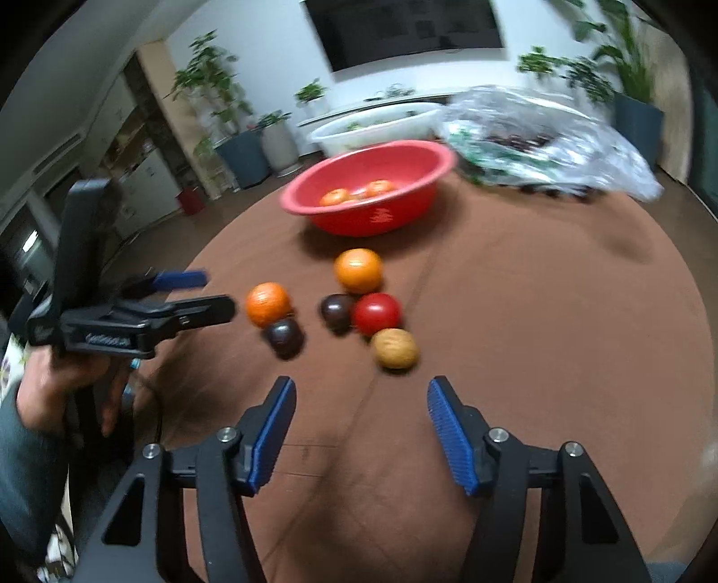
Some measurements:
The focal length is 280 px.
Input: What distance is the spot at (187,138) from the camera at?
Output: Roughly 209.0 centimeters.
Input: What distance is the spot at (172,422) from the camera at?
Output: Roughly 18.9 centimeters.
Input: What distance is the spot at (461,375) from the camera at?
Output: Roughly 15.5 centimeters.
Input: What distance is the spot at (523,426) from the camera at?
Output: Roughly 12.1 centimeters.
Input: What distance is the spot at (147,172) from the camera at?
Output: Roughly 247.1 centimeters.
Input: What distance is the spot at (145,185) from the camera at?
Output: Roughly 266.0 centimeters.
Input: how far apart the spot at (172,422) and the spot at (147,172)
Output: Around 400.2 centimeters, point to point.
